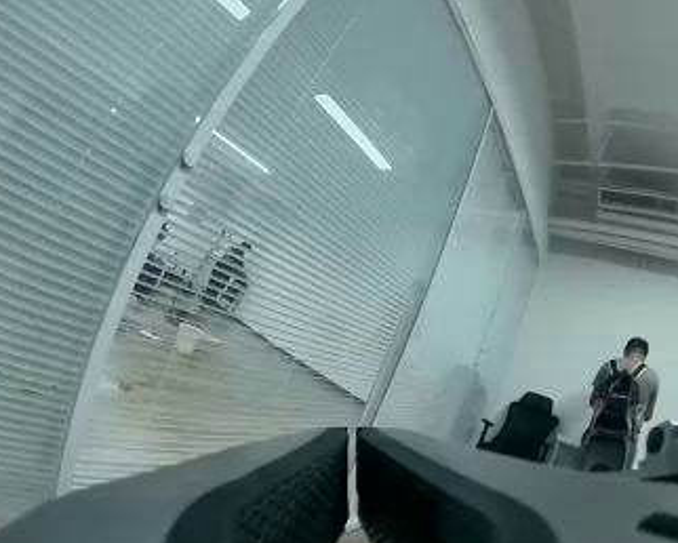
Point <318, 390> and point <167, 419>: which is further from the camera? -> point <318, 390>
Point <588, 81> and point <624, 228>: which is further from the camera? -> point <624, 228>
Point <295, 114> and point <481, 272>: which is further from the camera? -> point <481, 272>
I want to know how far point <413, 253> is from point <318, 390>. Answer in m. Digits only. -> 0.65
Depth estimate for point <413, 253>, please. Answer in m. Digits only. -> 1.28
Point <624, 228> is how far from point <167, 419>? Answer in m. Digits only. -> 3.83
